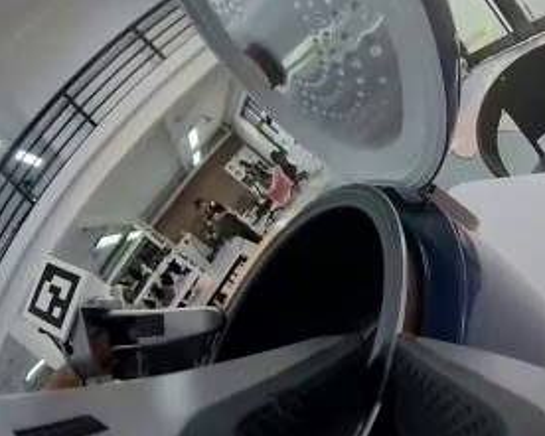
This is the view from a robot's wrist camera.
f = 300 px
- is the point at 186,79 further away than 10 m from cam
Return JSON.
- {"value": false}
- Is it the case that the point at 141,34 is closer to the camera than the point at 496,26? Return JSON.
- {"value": false}
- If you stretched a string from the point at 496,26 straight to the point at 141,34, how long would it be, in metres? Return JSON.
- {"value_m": 6.28}
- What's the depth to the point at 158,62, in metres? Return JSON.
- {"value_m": 5.73}
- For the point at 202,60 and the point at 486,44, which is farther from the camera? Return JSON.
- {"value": "point at 202,60"}
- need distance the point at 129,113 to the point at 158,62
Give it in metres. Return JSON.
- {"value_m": 1.30}
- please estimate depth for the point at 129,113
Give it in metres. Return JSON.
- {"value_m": 5.29}
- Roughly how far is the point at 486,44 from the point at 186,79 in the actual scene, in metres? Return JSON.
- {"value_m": 5.19}
